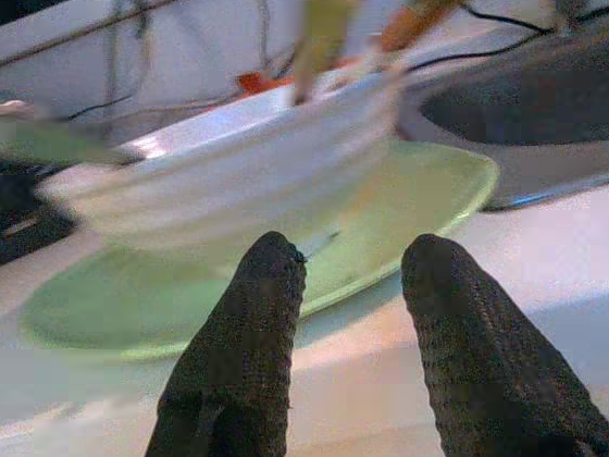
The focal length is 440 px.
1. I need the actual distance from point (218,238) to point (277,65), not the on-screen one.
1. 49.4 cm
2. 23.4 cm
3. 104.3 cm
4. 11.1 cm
1
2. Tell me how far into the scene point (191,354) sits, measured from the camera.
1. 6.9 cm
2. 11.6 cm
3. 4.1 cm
1
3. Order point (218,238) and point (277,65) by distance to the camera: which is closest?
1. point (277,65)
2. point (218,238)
2
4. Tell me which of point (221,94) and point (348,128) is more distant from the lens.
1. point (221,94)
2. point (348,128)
1
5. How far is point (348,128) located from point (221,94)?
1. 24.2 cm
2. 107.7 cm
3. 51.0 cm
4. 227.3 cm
3
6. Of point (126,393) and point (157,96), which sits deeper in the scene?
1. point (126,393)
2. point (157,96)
2
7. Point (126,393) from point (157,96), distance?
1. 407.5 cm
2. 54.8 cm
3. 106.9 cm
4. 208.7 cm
2
